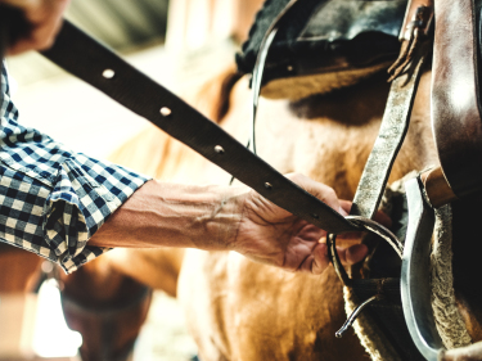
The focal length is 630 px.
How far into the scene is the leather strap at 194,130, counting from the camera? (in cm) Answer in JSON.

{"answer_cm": 60.2}

